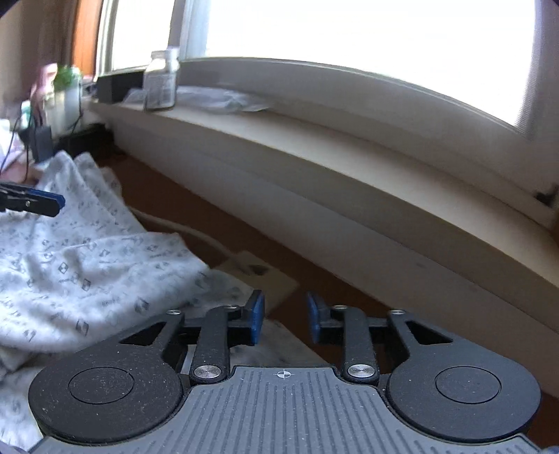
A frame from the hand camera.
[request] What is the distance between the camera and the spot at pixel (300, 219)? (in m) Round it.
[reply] about 0.23 m
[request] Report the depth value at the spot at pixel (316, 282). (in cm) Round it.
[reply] about 22 cm
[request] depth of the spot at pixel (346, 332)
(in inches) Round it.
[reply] about 3 in
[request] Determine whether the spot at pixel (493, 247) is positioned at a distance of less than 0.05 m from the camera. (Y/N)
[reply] N
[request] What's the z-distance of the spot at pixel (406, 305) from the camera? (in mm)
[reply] about 198 mm
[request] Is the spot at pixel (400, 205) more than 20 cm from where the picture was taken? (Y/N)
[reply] N
